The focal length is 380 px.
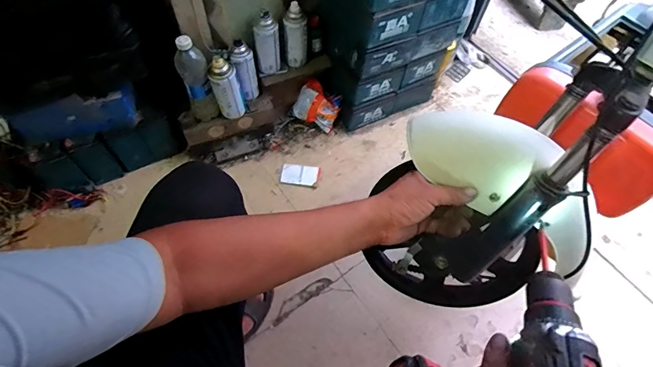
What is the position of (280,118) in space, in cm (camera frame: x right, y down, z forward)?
(-13.5, -19.3, 112.9)

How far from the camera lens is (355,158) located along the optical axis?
112.5 cm

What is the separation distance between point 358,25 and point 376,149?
34.9cm

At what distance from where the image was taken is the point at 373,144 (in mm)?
1145

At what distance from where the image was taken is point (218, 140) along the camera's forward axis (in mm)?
1032

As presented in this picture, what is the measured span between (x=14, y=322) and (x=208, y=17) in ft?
2.542

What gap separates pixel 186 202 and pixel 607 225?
1.080 metres

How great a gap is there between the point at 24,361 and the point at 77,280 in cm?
5.6

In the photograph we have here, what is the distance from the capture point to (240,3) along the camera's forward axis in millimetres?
860

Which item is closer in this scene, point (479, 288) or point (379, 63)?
point (479, 288)

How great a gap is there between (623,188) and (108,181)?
1.097 metres

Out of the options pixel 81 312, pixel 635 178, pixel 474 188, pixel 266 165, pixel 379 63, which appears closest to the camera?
pixel 81 312

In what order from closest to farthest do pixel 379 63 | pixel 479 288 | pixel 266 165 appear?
pixel 479 288 < pixel 379 63 < pixel 266 165

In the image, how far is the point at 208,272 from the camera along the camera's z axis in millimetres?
375

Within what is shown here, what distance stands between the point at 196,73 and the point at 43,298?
71.5 cm

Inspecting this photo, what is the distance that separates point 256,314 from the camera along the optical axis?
2.789 feet

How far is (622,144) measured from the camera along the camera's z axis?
1.718 feet

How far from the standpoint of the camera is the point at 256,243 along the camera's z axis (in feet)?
1.299

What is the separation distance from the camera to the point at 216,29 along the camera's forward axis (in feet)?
2.899

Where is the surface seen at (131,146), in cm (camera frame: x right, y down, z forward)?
(-49.0, -9.3, 96.2)

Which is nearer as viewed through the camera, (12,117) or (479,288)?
(479,288)

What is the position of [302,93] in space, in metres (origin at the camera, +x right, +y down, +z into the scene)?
(-0.069, -0.256, 1.095)

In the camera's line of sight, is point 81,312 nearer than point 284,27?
Yes
